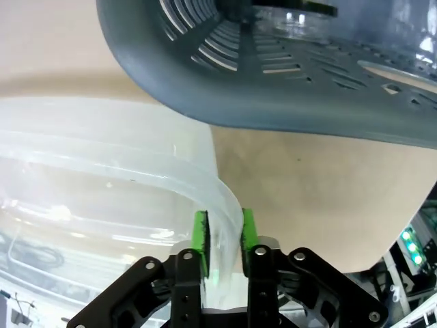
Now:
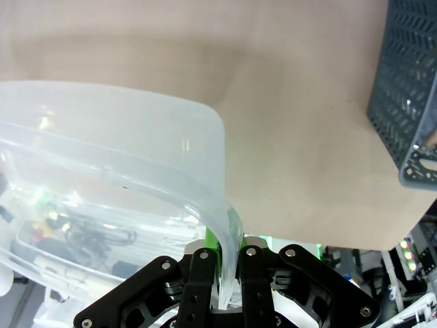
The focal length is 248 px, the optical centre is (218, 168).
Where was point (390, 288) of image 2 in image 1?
[392, 289]
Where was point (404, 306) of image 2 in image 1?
[410, 308]
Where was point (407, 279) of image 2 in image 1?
[413, 274]
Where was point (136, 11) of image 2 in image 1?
out of view
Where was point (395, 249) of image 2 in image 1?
[396, 243]
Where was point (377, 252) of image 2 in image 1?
hidden
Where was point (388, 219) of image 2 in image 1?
[352, 227]
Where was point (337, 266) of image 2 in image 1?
hidden
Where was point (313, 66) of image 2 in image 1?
out of view
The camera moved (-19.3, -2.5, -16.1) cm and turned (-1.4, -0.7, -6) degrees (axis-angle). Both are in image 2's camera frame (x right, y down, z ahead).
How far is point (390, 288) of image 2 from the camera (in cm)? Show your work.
In image 1: (392, 289)
Lens distortion: too large to triangulate
Depth by eye ~ 121.0 cm
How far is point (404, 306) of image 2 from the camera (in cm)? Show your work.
In image 1: (410, 308)
Lens distortion: too large to triangulate
Depth by eye ~ 107.3 cm
